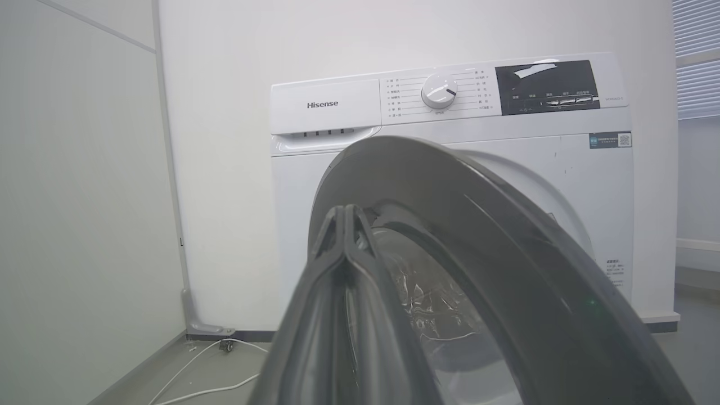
shallower of the spot at pixel (58, 273) and the spot at pixel (203, 222):
spot at pixel (58, 273)
the spot at pixel (547, 136) distance from viewpoint (centimetres):
43.8
the wall panel at (85, 225)–the spot at pixel (203, 222) distance (centimetres):
40.5
depth of the wall panel at (85, 225) (centimetres):
80.6
the spot at pixel (276, 16) depth from viewpoint (centimetres):
107.5
